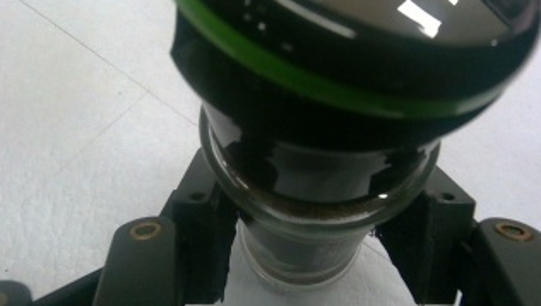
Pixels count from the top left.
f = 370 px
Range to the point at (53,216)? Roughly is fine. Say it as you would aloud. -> Fourteen centimetres
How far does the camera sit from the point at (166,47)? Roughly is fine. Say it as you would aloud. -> Eighteen centimetres
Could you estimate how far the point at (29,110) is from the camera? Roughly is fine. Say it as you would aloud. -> Sixteen centimetres
